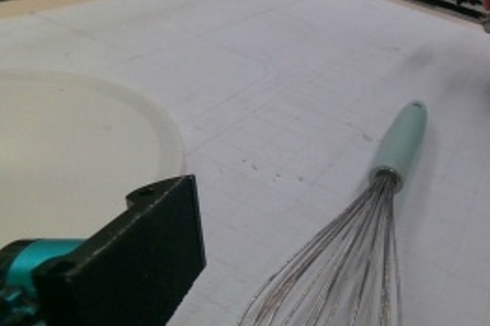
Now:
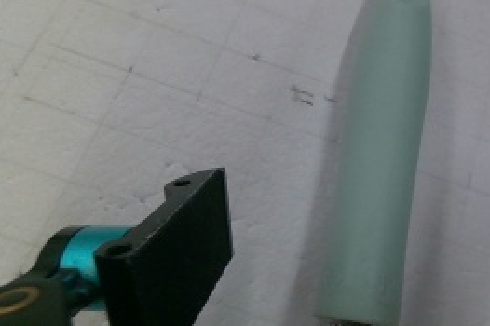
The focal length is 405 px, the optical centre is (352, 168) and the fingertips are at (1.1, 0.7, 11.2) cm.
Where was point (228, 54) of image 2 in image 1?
[337, 121]
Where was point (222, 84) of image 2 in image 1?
[333, 129]
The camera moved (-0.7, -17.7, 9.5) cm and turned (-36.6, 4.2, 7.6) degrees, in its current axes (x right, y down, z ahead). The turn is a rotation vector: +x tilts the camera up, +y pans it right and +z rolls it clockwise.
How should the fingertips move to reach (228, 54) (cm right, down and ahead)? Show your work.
Match in image 1: (337, 121)
Lens distortion: small
Corrected for the turn = (337, 121) rotated by (36.6, -4.2, -7.6) degrees = (265, -207)
Disparity in y = -207 - 54 = -261 px
Pixels from centre = -207 - 168 = -375 px
Depth = (focal length × move down - pixels from centre × move ahead) / disparity = (405 × (-17.7) - (-375) × 9.5) / (-261) = (-7168.5 - (-3562.5)) / (-261) = -3606 / (-261) = 13.8 cm
Right of the camera = (x - centre x) × depth / focal length = (228 - 352) × 13.8 / 405 = -4.2 cm
Down from the camera = (y - centre y) × depth / focal length = (54 - 168) × 13.8 / 405 = -3.9 cm
From the fingertips = (right, down, depth) - fingertips = (-4.2, -3.9, 13.8) - (1.1, 0.7, 11.2) = (-5.3, -4.6, 2.6) cm
Between the fingers? no
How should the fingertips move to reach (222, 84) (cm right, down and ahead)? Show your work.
Match in image 1: (333, 129)
Lens distortion: small
Corrected for the turn = (333, 129) rotated by (36.6, -4.2, -7.6) degrees = (262, -192)
Disparity in y = -192 - 84 = -276 px
Pixels from centre = -192 - 168 = -360 px
Depth = (focal length × move down - pixels from centre × move ahead) / disparity = (405 × (-17.7) - (-360) × 9.5) / (-276) = (-7168.5 - (-3420)) / (-276) = -3748.5 / (-276) = 13.6 cm
Right of the camera = (x - centre x) × depth / focal length = (222 - 352) × 13.6 / 405 = -4.4 cm
Down from the camera = (y - centre y) × depth / focal length = (84 - 168) × 13.6 / 405 = -2.8 cm
From the fingertips = (right, down, depth) - fingertips = (-4.4, -2.8, 13.6) - (1.1, 0.7, 11.2) = (-5.5, -3.5, 2.4) cm
Between the fingers? no
